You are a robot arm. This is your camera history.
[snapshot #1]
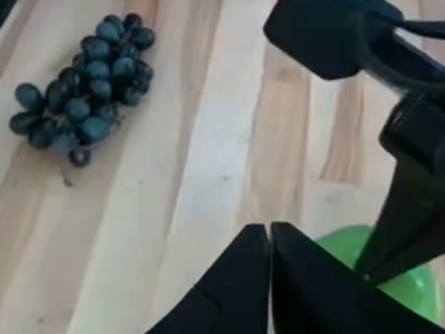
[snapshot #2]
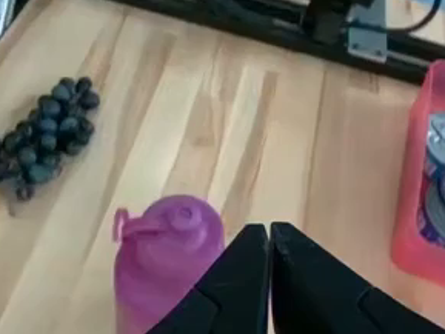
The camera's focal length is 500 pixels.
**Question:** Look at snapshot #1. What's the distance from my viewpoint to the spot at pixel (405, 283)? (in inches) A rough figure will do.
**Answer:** 9

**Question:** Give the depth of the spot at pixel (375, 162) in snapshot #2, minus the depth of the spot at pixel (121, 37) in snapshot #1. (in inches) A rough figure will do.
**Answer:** 6

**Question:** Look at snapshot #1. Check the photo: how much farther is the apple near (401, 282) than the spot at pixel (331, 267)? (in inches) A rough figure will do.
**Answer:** 6

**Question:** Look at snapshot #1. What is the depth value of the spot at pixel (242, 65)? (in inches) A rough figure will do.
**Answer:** 17

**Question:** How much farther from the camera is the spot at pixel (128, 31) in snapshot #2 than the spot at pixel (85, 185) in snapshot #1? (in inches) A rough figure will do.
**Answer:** 10

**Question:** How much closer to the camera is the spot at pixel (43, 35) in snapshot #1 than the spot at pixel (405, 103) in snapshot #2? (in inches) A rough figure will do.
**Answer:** 7

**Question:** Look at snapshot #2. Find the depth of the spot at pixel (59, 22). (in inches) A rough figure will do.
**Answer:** 23

